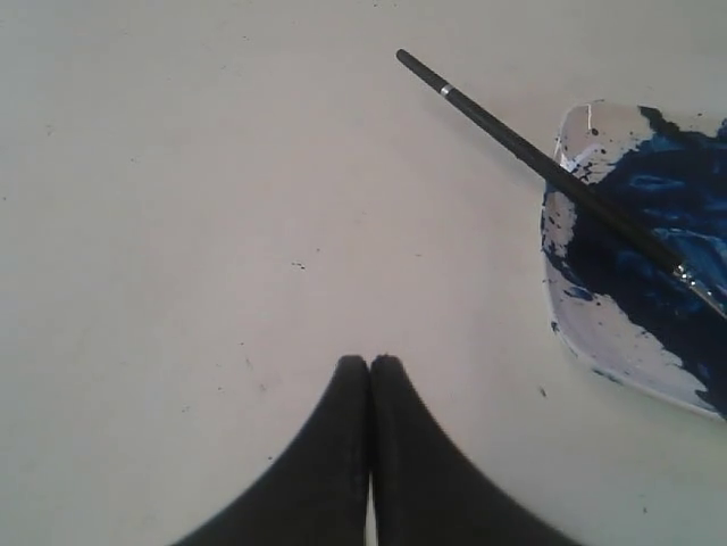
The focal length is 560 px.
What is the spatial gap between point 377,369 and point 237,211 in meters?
0.261

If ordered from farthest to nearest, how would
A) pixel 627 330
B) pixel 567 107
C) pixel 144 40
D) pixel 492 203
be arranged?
pixel 144 40 > pixel 567 107 > pixel 492 203 > pixel 627 330

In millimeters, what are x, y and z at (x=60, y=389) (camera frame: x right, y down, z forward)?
(-140, 66, 261)

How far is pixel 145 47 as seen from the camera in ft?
1.775

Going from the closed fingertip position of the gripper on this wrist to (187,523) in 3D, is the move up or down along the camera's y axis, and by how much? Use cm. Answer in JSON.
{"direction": "down", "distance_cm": 7.4}

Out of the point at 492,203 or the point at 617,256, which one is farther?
the point at 492,203

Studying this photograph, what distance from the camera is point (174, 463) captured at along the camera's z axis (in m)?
0.232

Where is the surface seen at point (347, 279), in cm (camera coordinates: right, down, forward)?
(-0.8, 1.8, 30.5)

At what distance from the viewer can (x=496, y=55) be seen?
0.500 metres

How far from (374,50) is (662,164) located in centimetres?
26.9

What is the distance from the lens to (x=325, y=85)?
47.1cm

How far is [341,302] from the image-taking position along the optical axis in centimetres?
29.3

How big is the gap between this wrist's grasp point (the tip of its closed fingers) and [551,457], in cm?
14.1

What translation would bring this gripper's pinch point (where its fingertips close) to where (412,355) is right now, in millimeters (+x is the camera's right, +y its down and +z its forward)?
(22, 20, 147)

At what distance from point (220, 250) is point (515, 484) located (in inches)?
7.84

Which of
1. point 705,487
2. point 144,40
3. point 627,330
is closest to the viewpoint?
point 705,487

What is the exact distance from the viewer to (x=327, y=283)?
0.303 m

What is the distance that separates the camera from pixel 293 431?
0.790 feet

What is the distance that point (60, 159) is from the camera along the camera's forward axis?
403 millimetres

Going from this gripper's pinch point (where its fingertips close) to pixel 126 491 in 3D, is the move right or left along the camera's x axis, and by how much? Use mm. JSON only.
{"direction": "left", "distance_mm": 96}

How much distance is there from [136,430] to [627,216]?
0.268 metres

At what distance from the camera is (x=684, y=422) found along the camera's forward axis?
0.775 feet

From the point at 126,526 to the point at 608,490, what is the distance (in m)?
0.185

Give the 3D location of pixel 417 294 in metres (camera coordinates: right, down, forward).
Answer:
(0.029, 0.025, 0.295)

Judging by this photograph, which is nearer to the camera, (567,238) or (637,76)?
(567,238)

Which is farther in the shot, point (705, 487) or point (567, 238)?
point (567, 238)

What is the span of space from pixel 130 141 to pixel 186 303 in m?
0.181
